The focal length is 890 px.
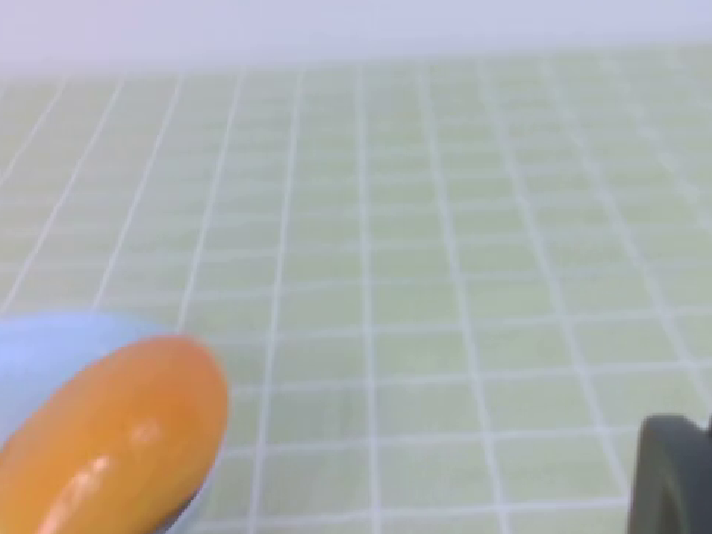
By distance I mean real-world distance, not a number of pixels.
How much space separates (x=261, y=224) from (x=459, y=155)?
0.519 ft

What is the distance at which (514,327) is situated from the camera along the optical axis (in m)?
0.46

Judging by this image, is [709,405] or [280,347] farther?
[280,347]

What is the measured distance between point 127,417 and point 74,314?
131 millimetres

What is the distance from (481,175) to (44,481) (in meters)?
0.37

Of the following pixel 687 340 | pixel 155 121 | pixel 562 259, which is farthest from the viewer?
pixel 155 121

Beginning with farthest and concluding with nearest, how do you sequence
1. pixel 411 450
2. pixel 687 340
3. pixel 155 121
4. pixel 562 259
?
pixel 155 121 → pixel 562 259 → pixel 687 340 → pixel 411 450

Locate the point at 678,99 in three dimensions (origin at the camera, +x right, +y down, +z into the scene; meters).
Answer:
(0.246, -0.127, 0.690)

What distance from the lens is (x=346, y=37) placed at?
2.432ft

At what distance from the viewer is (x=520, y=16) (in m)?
0.75

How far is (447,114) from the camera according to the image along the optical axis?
2.247 feet

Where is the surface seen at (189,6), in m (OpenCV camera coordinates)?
(-0.130, -0.202, 0.714)

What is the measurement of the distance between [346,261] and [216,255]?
7.7 cm

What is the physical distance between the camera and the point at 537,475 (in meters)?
0.37

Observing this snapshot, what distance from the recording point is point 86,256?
0.53 meters

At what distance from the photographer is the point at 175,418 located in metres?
0.34

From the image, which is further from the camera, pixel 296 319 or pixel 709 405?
pixel 296 319

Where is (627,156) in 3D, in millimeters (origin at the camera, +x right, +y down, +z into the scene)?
(185, -75, 614)

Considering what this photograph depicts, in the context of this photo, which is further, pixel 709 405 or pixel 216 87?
pixel 216 87

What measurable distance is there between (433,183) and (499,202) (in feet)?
0.16

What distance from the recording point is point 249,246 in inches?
21.07

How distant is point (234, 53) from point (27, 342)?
366mm

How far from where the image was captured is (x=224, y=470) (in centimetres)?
38.1
